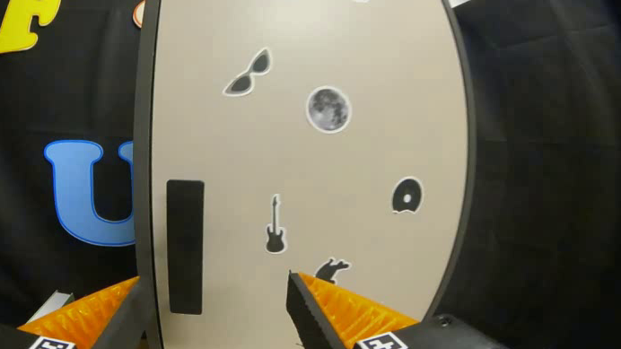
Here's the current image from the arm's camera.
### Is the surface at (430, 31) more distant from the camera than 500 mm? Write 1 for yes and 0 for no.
0

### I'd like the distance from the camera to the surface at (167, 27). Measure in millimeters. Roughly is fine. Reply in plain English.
The surface at (167, 27) has a depth from the camera of 216 mm.

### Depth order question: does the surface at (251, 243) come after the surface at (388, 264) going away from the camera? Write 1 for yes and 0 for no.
0

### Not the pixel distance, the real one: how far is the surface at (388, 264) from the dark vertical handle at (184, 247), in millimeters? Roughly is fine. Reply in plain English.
The segment joining the surface at (388, 264) and the dark vertical handle at (184, 247) has a length of 224 mm.

